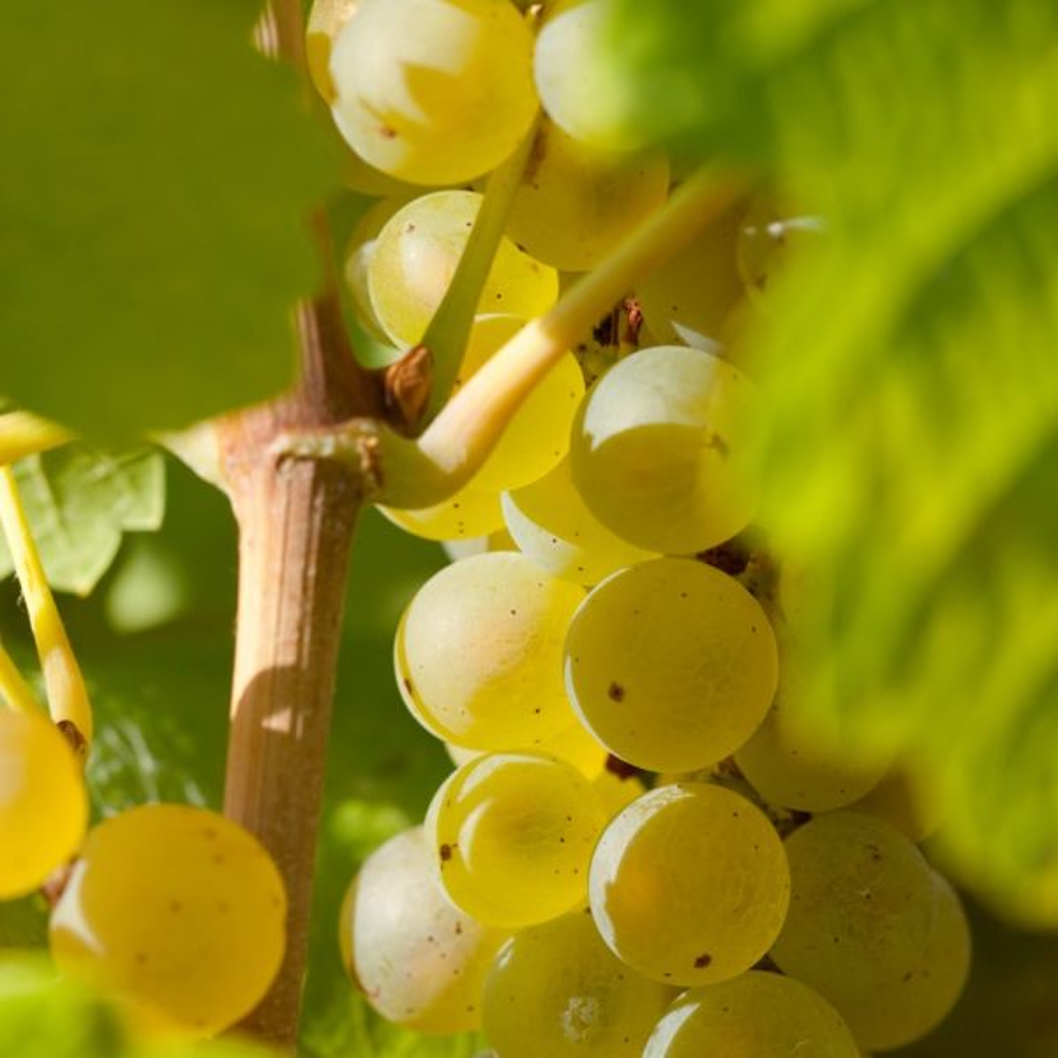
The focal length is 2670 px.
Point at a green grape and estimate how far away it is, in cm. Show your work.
Position in the image: (173, 917)
Endpoints: (81, 856), (270, 983)
Size in pixels = √((270 − 81)² + (983 − 856)²) = 228 px
True size ≈ 1.5 cm
Distance = focal length × true size / size in pixels = 2670 × 1.5 / 228 = 17.6 cm
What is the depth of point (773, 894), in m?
0.214
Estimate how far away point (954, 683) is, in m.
0.147
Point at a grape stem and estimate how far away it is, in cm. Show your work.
Position in the image: (510, 367)
Endpoints: (369, 494), (739, 180)
Size in pixels = √((739 − 369)² + (494 − 180)²) = 485 px
True size ≈ 3.5 cm
Distance = focal length × true size / size in pixels = 2670 × 3.5 / 485 = 19.3 cm
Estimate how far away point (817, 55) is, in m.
0.148
